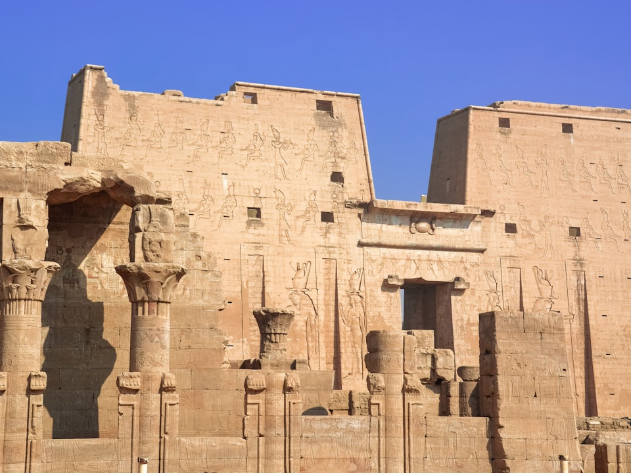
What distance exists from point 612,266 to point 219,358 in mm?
18026

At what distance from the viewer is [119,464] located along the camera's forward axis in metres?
16.7

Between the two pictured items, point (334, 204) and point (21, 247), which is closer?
point (21, 247)

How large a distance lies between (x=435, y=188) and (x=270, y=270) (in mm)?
7444

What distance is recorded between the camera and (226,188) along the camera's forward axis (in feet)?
96.5

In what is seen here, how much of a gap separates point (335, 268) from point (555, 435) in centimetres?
1265

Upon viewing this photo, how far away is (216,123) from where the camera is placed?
2961cm

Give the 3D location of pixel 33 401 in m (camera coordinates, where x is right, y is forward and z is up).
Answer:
(-4.58, 16.64, -2.68)

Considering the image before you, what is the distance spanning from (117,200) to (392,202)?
1279 cm

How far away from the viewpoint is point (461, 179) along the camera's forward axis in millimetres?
32555

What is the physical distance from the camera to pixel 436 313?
32.0 metres

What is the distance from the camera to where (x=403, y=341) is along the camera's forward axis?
59.9 ft

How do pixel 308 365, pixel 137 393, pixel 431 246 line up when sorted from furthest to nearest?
pixel 431 246
pixel 308 365
pixel 137 393

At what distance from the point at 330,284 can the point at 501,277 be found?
5686 millimetres

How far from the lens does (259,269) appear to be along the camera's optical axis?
96.4 feet

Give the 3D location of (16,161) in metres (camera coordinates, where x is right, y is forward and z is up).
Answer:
(-5.22, 17.88, 1.31)

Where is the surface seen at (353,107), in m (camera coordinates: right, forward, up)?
(1.18, 31.66, 3.97)

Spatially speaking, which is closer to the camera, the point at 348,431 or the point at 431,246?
the point at 348,431

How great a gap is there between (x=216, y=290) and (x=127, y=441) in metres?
4.20

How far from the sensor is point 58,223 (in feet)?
65.5

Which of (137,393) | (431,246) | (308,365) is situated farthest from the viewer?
(431,246)

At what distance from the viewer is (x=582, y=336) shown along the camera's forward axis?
107 ft

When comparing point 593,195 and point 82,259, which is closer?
point 82,259
